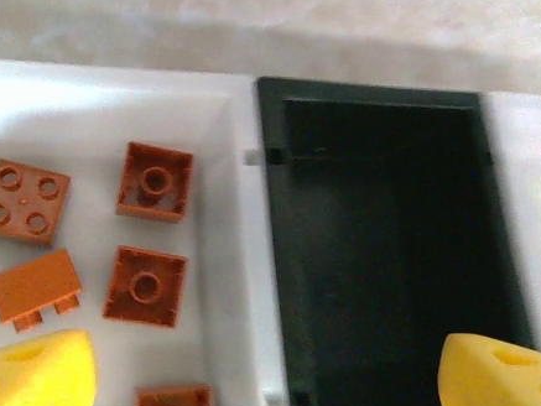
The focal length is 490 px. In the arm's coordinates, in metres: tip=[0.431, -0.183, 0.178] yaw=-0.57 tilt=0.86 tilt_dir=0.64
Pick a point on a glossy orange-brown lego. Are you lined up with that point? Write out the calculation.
Glossy orange-brown lego: at (20, 207)
Going straight down, the gripper lands at: (142, 350)
Offset right in the picture ≈ -0.060 m
Offset up in the picture ≈ 0.058 m
Picture right, in the arm's axes = (cos(yaw), sin(yaw)) = (cos(-0.57), sin(-0.57)) = (0.842, -0.540)
Picture up, in the arm's axes = (-sin(yaw), cos(yaw)) = (0.540, 0.842)
Move = offset right * picture right + offset up * picture up = -0.060 * (0.842, -0.540) + 0.058 * (0.540, 0.842) = (-0.019, 0.081) m
New position = tip + move = (0.431, -0.183) + (-0.019, 0.081) = (0.412, -0.102) m
Distance to move = sqrt((-0.019)^2 + 0.081^2) = 0.083 m
Lined up (within 0.02 m)? 0.083 >= 0.02, so no
